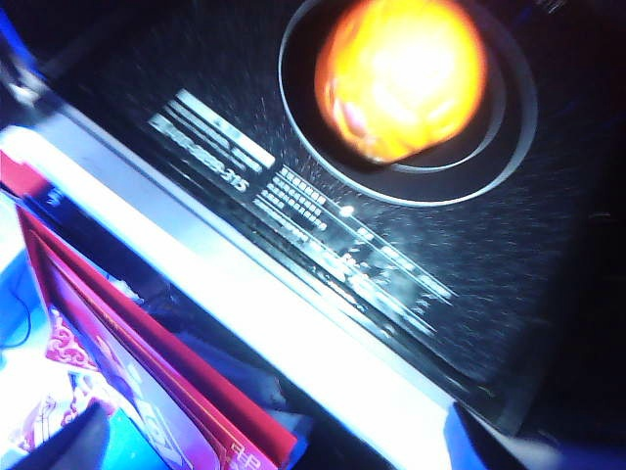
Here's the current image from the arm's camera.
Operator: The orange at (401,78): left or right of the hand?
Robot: Right
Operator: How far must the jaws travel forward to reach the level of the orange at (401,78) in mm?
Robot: 130 mm
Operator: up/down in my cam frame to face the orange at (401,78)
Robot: Up
